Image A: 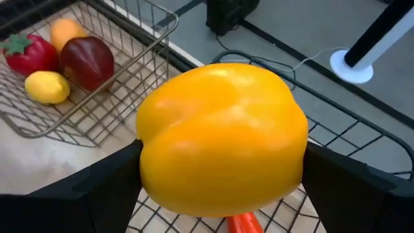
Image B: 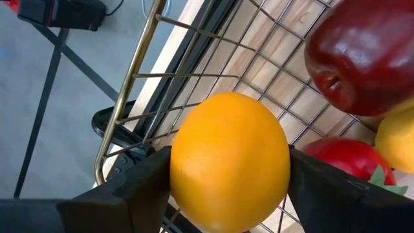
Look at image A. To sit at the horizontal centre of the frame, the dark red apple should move right.
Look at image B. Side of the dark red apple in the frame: right.
